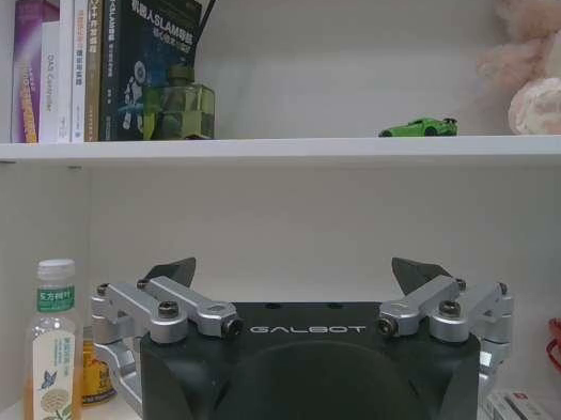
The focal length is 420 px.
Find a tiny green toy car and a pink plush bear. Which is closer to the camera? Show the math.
Tiny green toy car: pixel (426, 126), depth ≈ 43.0 cm
Pink plush bear: pixel (555, 3), depth ≈ 51.5 cm
Depths: 43.0 < 51.5
Answer: tiny green toy car
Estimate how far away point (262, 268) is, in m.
0.669
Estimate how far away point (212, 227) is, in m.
0.687
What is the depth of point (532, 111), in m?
0.425
